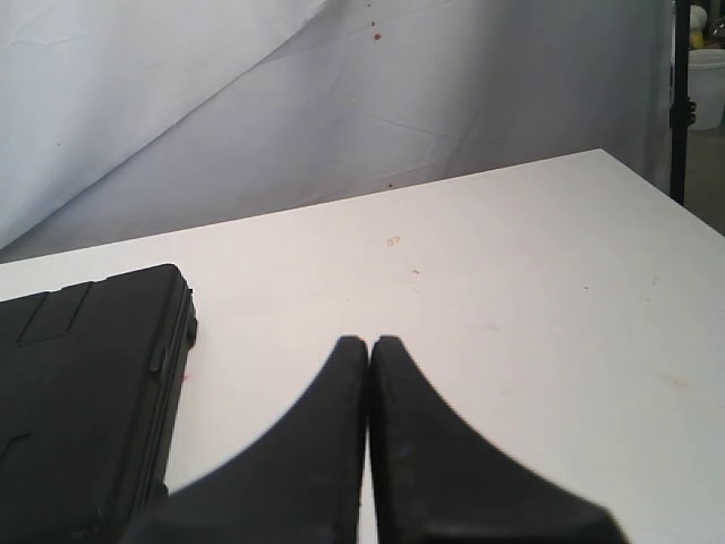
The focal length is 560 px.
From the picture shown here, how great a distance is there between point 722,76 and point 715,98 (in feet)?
0.31

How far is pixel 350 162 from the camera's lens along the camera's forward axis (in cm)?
99.4

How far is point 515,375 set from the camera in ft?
1.33

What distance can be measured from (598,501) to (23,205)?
1.00 meters

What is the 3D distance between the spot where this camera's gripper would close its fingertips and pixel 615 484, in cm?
26.6

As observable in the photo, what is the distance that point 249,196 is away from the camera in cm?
101.2

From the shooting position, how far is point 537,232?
569 millimetres

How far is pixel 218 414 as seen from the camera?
1.381 feet

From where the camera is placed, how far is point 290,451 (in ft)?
0.23

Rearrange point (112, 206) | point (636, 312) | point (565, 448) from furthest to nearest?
point (112, 206) > point (636, 312) > point (565, 448)

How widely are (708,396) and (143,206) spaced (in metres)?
0.91

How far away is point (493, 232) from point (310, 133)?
1.567 ft

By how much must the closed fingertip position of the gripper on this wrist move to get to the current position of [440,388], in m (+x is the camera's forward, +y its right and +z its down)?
(0.286, 0.055, 0.067)

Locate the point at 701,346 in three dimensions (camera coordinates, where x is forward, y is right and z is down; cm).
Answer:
(40.1, 24.2, 6.9)

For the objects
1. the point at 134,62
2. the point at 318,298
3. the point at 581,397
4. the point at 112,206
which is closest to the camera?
the point at 581,397

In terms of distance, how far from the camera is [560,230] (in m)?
0.57

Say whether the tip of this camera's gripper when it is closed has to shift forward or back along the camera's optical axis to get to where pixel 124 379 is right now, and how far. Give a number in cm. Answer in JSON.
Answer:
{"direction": "forward", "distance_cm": 24.8}

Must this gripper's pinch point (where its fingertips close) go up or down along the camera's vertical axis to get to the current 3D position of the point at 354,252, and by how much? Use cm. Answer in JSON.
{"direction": "up", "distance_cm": 3.0}

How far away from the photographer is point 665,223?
0.54 m

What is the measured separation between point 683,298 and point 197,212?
80.4 centimetres

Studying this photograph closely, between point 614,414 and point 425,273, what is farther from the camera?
point 425,273

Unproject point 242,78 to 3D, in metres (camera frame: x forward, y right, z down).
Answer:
(0.909, -0.192, -0.276)

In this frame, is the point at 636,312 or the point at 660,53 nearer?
the point at 636,312

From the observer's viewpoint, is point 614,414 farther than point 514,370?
No

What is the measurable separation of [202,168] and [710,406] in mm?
833

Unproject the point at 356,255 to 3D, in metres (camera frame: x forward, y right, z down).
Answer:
(0.589, -0.005, 0.007)

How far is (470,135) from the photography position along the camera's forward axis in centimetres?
98.3
